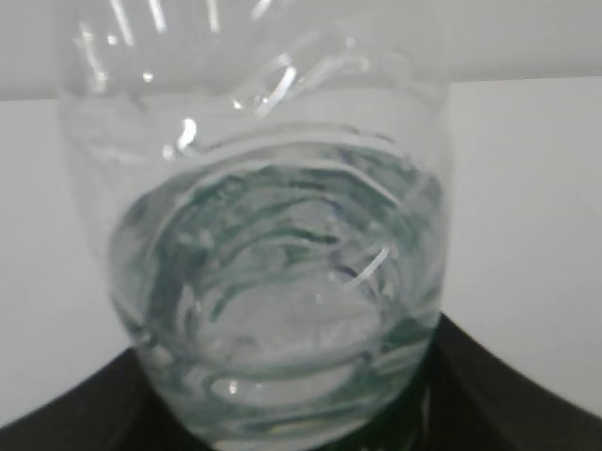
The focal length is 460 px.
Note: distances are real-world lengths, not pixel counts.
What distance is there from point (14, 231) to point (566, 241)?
1.014ft

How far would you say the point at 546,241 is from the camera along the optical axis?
226mm

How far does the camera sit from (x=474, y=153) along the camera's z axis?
29.2 centimetres

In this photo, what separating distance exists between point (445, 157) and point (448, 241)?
79mm

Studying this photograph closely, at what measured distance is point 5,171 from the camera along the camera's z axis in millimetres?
347

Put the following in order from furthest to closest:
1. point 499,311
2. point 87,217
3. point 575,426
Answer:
1. point 87,217
2. point 499,311
3. point 575,426

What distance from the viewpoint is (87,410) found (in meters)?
0.070

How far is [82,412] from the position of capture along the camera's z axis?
70mm

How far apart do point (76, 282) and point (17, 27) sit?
0.297m

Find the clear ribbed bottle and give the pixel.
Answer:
(263, 245)

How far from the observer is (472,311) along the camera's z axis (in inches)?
7.78

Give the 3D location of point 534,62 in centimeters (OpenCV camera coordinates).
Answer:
(18.4, -11.6, 37.0)

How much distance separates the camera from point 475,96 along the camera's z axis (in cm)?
35.1

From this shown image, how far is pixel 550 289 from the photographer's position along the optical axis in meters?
0.201

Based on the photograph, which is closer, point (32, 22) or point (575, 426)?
point (575, 426)

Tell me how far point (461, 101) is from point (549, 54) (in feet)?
0.282

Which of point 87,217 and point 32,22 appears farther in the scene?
point 32,22

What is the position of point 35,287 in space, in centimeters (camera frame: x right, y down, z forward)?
(-14.0, 4.1, 24.4)
